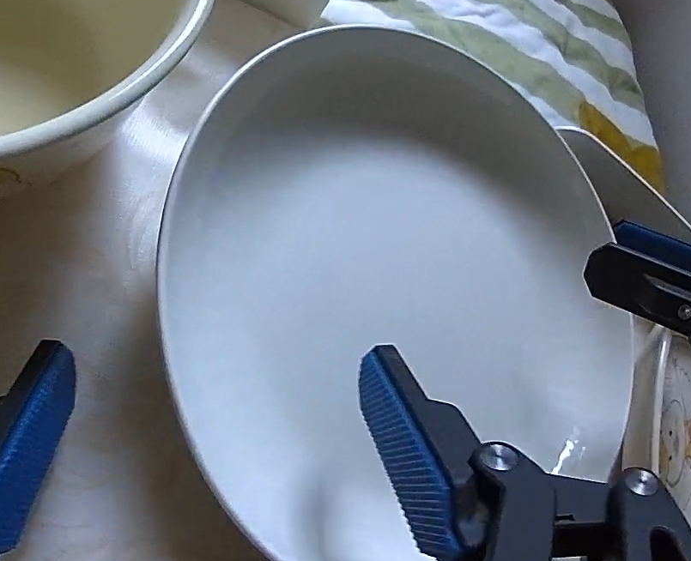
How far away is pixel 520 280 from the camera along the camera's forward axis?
7.18 inches

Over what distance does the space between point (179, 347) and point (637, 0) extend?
3.954 ft

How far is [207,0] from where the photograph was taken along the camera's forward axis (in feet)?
0.29

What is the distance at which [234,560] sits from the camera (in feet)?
0.38

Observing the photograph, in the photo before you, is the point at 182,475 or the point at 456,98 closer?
the point at 182,475

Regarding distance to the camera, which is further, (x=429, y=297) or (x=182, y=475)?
(x=429, y=297)

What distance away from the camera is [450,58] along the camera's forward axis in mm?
160

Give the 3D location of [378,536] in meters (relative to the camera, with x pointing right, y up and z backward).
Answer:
(0.011, -0.063, -0.121)

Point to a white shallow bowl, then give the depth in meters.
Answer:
(391, 293), 0.156 meters

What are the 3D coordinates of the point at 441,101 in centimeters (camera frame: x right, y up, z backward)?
(3.4, 5.8, -16.8)

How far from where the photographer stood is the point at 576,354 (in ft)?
0.59

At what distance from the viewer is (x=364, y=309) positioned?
5.87 inches

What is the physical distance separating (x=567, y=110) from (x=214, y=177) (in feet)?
1.91

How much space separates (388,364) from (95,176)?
3.38 inches

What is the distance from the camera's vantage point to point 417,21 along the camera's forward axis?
19.49 inches

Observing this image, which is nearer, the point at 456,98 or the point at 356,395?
the point at 356,395

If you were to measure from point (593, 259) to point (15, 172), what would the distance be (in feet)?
0.53

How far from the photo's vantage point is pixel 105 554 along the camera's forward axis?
102 millimetres
